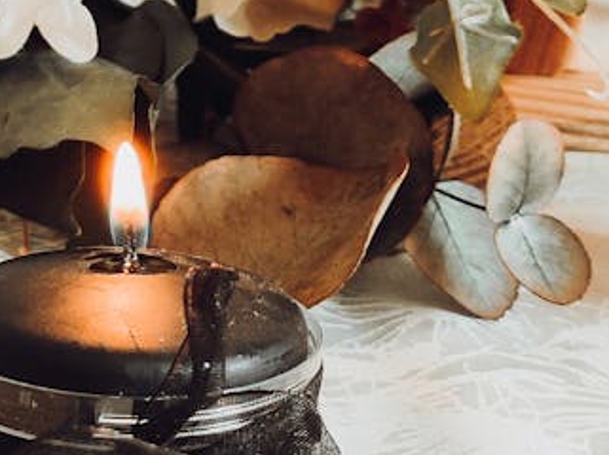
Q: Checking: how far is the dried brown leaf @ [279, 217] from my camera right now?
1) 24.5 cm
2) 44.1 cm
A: 2)
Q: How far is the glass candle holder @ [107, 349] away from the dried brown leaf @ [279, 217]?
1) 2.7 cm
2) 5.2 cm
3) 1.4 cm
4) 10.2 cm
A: 4)
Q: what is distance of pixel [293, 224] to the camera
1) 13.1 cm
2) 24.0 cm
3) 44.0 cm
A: 3)
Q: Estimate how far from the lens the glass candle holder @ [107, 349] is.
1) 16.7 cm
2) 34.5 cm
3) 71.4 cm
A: 2)
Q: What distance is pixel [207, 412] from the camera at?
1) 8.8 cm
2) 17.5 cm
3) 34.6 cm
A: 3)
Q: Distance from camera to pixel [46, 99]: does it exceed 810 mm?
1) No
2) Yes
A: 1)
